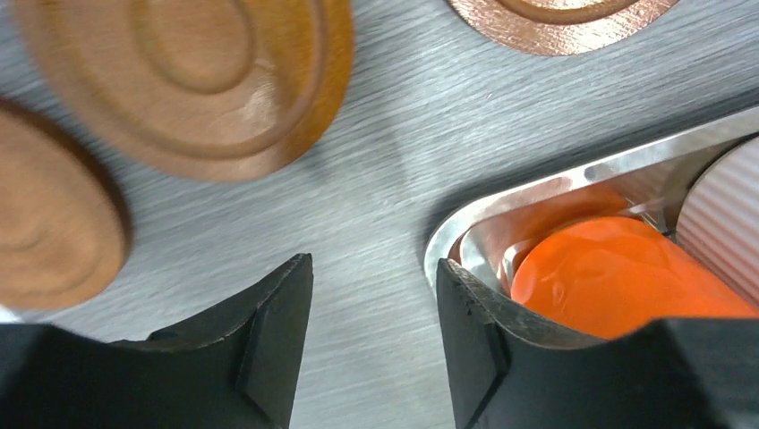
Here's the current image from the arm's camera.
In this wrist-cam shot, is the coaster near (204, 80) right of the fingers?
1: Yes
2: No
2: No
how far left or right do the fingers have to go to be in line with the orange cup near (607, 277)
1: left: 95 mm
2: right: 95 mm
2: right: 95 mm
